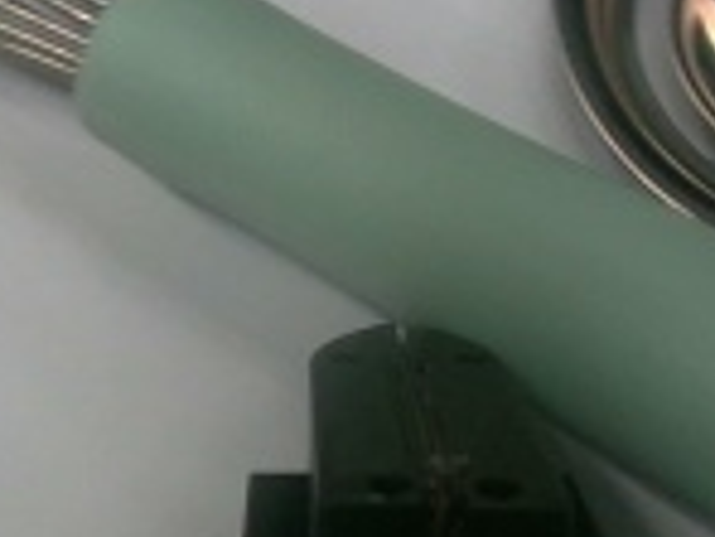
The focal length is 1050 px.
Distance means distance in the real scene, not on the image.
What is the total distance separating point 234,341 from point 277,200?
17mm

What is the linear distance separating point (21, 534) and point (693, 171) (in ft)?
0.288

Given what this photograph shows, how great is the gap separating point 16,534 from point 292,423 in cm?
3.3

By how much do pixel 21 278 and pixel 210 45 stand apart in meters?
0.035

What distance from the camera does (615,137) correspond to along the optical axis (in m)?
0.130

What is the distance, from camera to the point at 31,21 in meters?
0.139

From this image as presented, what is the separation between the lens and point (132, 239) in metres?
0.126

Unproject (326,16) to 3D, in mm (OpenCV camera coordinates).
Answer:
(-4, -32, 140)

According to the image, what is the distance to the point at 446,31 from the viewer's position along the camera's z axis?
13.9cm

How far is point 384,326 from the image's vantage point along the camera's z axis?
0.114m

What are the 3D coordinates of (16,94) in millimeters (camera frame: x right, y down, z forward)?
(-44, -22, 136)

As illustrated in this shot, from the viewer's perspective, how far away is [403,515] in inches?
2.97

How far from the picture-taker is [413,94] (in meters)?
0.121

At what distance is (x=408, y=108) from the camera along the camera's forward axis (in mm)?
118

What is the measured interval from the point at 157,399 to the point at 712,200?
6.8 centimetres

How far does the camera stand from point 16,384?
119 millimetres

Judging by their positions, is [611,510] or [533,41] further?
[533,41]

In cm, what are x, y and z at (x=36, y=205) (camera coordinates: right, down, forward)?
(-4.0, -0.8, 12.9)

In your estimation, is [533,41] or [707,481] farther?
[533,41]

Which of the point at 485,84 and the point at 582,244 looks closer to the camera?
the point at 582,244

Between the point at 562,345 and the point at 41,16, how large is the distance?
8.0cm
